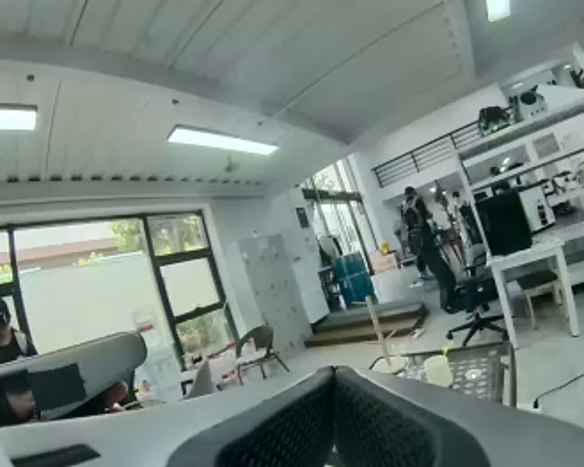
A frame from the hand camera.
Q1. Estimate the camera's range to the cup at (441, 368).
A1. 753 mm

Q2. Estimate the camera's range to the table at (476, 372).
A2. 744 mm

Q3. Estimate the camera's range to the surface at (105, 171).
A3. 2840 mm

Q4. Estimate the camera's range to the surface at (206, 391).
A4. 1709 mm

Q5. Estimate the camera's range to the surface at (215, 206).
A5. 4197 mm

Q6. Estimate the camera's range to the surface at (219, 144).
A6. 2475 mm

